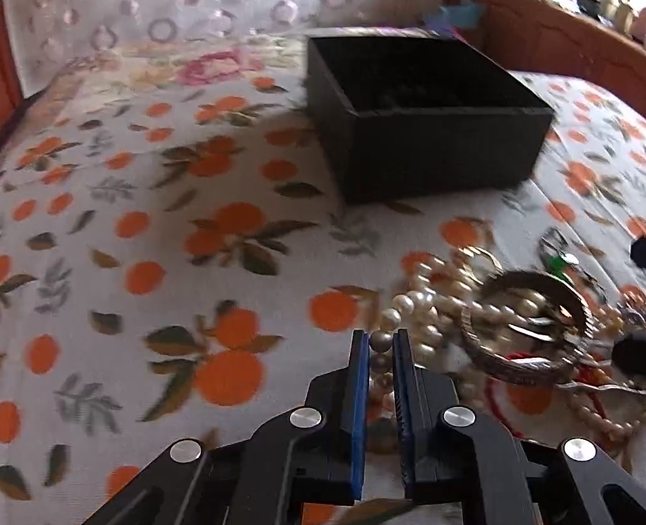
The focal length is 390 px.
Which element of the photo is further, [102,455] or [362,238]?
[362,238]

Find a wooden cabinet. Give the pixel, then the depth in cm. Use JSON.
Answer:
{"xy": [633, 68], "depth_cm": 90.3}

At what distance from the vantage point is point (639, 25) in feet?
3.102

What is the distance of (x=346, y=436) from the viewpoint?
7.6 cm

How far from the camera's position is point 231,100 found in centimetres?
29.3

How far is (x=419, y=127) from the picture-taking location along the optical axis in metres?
0.176

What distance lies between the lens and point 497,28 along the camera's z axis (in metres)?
1.519

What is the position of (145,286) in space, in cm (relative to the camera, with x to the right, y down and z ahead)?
(-8.6, 1.2, 17.4)

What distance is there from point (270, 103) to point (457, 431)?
0.279 m

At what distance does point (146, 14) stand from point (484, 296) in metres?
2.116

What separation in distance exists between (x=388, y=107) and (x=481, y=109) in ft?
0.339

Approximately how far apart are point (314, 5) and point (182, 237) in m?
2.068

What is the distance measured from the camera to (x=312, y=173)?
0.229 m

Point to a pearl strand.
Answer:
(419,315)

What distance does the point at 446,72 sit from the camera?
273mm

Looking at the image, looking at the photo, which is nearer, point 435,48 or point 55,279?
point 55,279

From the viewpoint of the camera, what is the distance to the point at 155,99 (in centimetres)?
29.8

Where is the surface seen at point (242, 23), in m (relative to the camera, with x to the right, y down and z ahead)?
(-0.468, -1.235, 1.738)

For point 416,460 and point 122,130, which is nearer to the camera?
point 416,460
